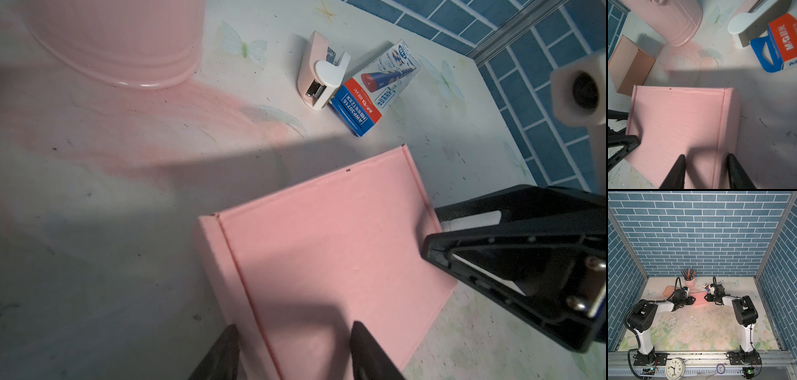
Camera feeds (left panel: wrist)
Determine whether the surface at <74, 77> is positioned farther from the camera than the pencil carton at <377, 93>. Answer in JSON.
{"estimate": false}
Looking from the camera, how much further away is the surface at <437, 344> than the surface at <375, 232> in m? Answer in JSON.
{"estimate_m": 0.057}
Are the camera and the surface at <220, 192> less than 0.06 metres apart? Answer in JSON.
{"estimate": false}
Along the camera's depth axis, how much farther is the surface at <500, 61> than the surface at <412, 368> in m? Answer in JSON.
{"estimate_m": 0.412}
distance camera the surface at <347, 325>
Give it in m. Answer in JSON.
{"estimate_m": 0.098}
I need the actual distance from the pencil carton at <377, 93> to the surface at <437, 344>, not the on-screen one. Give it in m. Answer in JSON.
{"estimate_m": 0.233}
